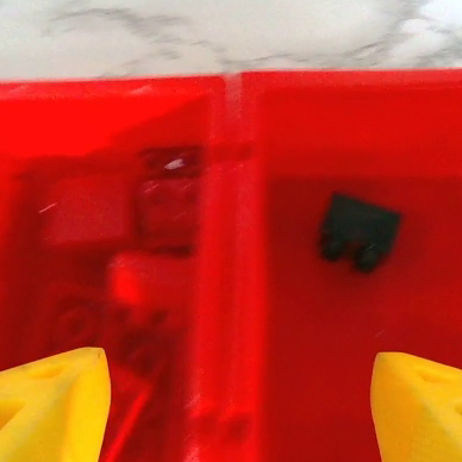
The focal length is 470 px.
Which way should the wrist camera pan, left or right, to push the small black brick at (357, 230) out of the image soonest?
left

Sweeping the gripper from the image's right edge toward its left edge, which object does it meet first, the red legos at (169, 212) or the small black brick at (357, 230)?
the small black brick

